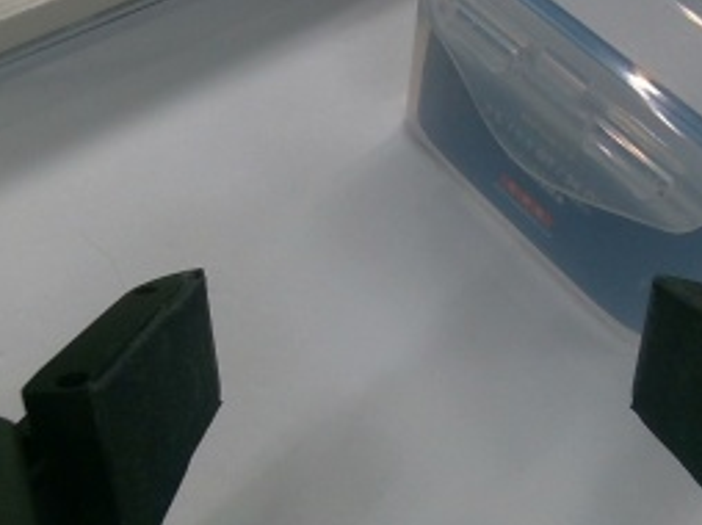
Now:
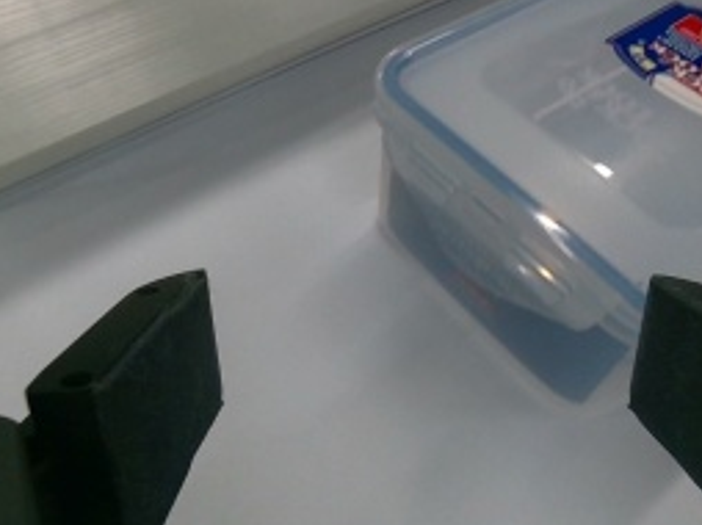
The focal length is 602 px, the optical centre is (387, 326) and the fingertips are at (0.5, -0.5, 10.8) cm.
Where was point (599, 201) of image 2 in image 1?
out of view
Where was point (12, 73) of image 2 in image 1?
out of view
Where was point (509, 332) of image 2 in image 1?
[570, 251]
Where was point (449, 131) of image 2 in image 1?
out of view
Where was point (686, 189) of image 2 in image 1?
out of view
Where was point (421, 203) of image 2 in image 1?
[470, 77]
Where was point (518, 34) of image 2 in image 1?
out of view
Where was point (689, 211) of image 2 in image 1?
out of view
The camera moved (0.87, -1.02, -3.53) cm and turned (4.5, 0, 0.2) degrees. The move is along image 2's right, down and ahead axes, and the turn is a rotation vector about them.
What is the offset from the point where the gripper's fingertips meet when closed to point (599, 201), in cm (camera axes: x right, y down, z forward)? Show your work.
Same point in image 1: out of view, so can't triangulate
Depth ≈ 15.5 cm
Right of the camera = (x - centre x) × depth / focal length = (599 - 387) × 15.5 / 602 = 5.5 cm
Down from the camera = (y - centre y) × depth / focal length = (201 - 326) × 15.5 / 602 = -3.2 cm
Offset = (right, down, depth) - fingertips = (5.5, -3.2, 15.5) - (0.5, -0.5, 10.8) = (5.0, -2.7, 4.7) cm
Would the fingertips close on that exact spot? no
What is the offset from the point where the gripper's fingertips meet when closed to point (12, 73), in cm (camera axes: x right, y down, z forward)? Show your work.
Same point in image 1: out of view, so can't triangulate
Depth ≈ 24.3 cm
Right of the camera ≈ -15.3 cm
Down from the camera ≈ -10.4 cm
Offset = (right, down, depth) - fingertips = (-15.3, -10.4, 24.3) - (0.5, -0.5, 10.8) = (-15.8, -9.9, 13.5) cm
Would the fingertips close on that exact spot? no
